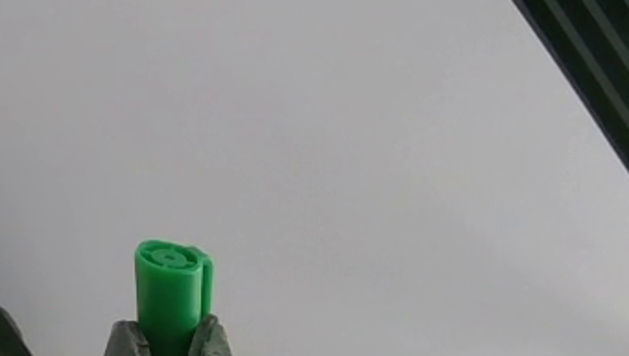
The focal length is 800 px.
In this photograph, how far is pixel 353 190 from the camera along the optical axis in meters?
0.896

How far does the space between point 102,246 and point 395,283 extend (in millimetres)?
321

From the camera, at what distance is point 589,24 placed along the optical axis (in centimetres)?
267.4

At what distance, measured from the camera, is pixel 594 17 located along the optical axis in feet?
8.492

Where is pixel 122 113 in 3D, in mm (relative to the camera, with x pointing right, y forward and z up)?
(-211, 859, 71)

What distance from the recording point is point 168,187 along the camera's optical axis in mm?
857

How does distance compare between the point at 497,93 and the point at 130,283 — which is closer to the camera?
the point at 130,283

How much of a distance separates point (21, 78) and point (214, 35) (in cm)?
21.9

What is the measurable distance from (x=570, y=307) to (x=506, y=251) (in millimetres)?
93

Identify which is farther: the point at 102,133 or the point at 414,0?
the point at 414,0

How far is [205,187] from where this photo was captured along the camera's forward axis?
0.865 m

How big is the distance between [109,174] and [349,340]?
1.036ft

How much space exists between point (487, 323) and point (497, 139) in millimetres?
204

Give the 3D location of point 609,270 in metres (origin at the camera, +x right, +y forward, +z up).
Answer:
(0.318, 0.940, -0.104)

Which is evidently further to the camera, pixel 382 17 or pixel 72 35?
pixel 382 17

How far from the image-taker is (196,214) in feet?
2.816

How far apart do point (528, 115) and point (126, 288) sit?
1.594 ft

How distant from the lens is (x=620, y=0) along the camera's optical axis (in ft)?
8.348

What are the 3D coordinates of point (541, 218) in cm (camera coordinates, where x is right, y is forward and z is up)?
(24.4, 93.3, -4.7)

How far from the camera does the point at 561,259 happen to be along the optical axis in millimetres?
931

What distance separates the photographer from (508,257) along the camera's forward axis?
91.9 cm
